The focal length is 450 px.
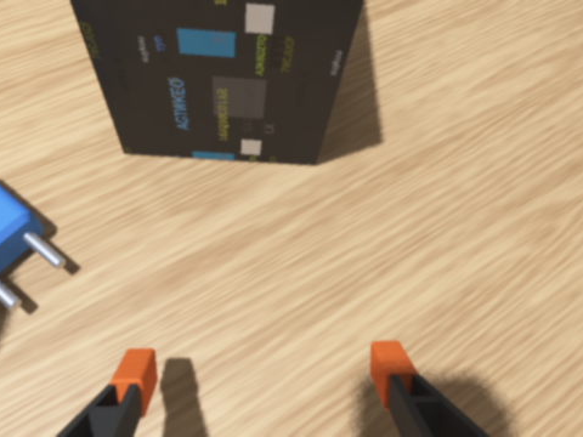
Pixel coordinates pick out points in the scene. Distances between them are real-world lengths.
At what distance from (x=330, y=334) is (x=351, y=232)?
1.69 inches

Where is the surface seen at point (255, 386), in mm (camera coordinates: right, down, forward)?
(-12, 57, 151)

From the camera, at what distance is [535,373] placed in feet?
0.542

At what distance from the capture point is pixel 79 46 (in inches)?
8.40

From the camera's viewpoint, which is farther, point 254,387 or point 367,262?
point 367,262

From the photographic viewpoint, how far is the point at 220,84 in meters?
0.152

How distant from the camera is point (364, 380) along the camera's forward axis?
0.156 meters

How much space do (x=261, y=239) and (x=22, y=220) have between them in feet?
0.284

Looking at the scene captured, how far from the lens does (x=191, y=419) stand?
0.471 ft

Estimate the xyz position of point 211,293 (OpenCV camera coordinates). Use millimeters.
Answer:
(-30, 28, 164)

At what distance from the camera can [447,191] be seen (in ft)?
0.651

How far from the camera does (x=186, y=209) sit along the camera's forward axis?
17.9cm

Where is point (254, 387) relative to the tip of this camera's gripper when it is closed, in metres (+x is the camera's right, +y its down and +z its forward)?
(-0.004, 0.015, 0.019)

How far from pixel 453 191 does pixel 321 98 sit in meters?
0.078

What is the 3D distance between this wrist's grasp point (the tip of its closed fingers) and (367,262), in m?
0.065

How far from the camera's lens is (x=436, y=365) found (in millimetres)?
162

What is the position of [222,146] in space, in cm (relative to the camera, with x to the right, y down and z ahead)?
(-2.8, -3.0, 18.3)

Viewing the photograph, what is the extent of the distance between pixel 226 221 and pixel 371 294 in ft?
0.207

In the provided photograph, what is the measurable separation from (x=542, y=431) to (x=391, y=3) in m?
0.218

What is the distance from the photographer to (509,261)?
186mm

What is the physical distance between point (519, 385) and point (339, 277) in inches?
2.84
